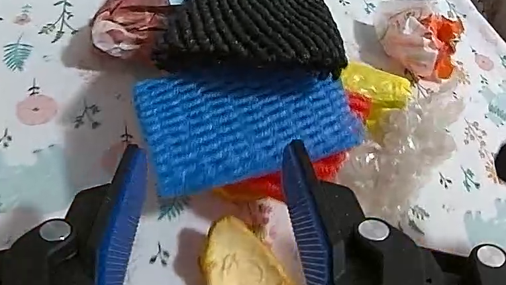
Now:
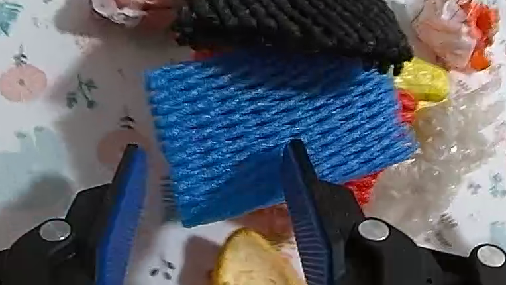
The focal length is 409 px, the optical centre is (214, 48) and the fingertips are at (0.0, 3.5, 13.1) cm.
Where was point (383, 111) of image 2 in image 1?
[335, 111]
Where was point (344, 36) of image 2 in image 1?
[282, 52]
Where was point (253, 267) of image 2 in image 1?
[237, 249]
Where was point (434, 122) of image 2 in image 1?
[391, 120]
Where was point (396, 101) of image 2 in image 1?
[346, 102]
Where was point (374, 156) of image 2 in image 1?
[326, 148]
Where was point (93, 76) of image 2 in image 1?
[96, 102]
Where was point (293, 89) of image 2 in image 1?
[255, 101]
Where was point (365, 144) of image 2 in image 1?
[321, 138]
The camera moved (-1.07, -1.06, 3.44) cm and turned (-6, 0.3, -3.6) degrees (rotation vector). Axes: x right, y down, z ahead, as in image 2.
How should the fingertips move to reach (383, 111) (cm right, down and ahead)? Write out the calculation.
Match in image 1: (335, 111)
Lens distortion: too large to triangulate
Depth ≈ 13.6 cm
Right of the camera ≈ 6.0 cm
Down from the camera ≈ 2.2 cm
Offset = (right, down, depth) - fingertips = (6.0, 2.2, 13.6) - (0.0, 3.5, 13.1) = (6.0, -1.3, 0.5) cm
Would the fingertips close on that exact spot? no
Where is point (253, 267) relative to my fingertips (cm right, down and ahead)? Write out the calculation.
Match in image 1: (237, 249)
Lens distortion: noticeable, but triangulation still works here
Corrected for the turn = (237, 249) rotated by (6, -0.3, 3.6) degrees = (223, 199)
Parallax in y = 199 - 267 = -68 px
Pixels from centre = 199 - 48 = 151 px
Depth = (focal length × move down - pixels from centre × move ahead) / parallax = (409 × (-1.06) - 151 × 3.44) / (-68) = (-433.54 - 519.44) / (-68) = -952.98 / (-68) = 14.0 cm
Right of the camera ≈ 1.5 cm
Down from the camera ≈ 8.4 cm
Offset = (right, down, depth) - fingertips = (1.5, 8.4, 14.0) - (0.0, 3.5, 13.1) = (1.5, 4.9, 0.9) cm
Would the fingertips close on that exact spot? no
